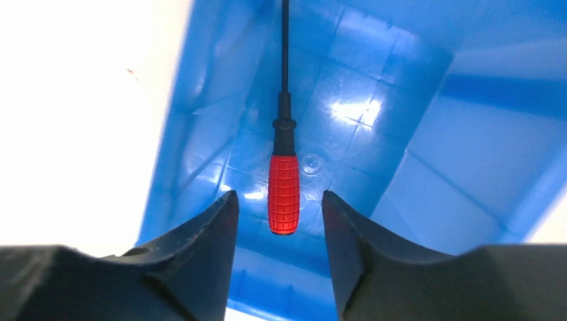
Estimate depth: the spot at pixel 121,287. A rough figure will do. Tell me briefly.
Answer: 5 centimetres from the camera.
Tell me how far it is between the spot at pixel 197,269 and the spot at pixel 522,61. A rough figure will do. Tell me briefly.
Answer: Just about 17 centimetres.
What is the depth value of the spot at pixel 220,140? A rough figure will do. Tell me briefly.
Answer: Around 19 centimetres.
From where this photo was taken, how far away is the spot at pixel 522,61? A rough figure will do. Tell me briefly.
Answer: That's 14 centimetres.
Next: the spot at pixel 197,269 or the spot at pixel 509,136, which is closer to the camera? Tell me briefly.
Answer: The spot at pixel 197,269, it seems.
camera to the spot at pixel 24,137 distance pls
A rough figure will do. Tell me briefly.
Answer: It's about 23 centimetres away.
